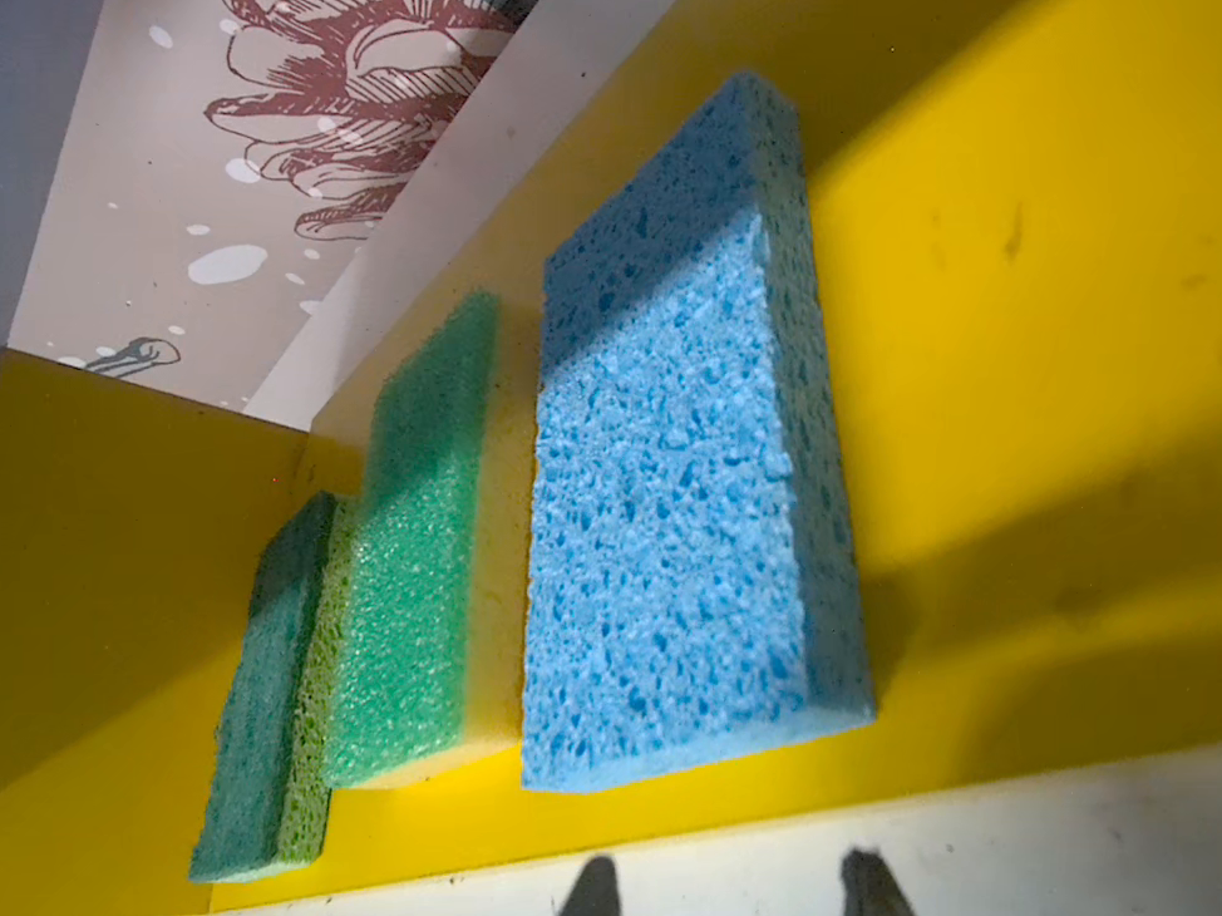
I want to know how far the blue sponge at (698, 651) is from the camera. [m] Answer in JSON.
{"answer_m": 0.134}
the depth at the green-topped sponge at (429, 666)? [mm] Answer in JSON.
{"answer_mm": 194}
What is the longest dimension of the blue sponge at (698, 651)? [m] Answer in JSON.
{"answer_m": 0.115}
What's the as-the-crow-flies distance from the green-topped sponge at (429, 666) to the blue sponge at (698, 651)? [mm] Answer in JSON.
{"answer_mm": 90}
